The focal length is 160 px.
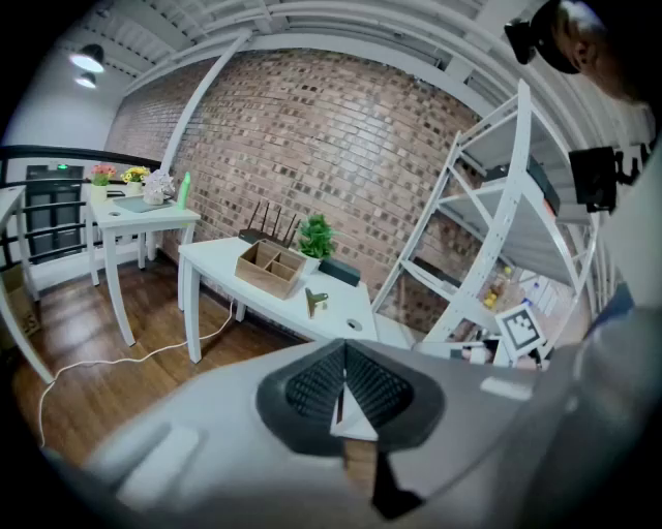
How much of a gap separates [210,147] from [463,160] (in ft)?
6.203

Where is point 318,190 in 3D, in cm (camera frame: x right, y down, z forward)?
(-10.0, -45.2, 91.3)

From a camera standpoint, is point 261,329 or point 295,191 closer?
point 295,191

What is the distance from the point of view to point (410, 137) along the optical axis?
77.3 cm

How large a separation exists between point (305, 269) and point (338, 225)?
0.381m

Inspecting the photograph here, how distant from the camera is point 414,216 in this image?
886 millimetres

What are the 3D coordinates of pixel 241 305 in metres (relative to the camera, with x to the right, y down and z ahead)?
(-0.724, 0.330, 1.096)

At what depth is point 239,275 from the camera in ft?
1.526

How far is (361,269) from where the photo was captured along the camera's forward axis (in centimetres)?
99.5

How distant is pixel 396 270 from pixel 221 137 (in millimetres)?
1628

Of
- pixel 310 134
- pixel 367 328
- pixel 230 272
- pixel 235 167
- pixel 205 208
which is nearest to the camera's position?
pixel 230 272

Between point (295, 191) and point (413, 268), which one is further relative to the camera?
point (295, 191)

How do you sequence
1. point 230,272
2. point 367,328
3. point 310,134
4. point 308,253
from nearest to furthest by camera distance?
point 230,272
point 367,328
point 308,253
point 310,134

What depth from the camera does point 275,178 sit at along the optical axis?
0.917 meters

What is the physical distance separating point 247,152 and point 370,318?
1.304 metres

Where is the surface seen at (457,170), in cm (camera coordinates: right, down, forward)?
(80.9, -60.7, 77.4)

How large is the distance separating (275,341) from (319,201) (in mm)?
1091

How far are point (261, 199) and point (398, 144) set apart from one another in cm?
96.5

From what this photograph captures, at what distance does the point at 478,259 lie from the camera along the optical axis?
348mm

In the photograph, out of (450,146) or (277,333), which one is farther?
(277,333)

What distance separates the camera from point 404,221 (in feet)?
2.952

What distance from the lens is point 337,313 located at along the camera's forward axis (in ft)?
1.827

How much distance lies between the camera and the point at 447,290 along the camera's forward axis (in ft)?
1.673
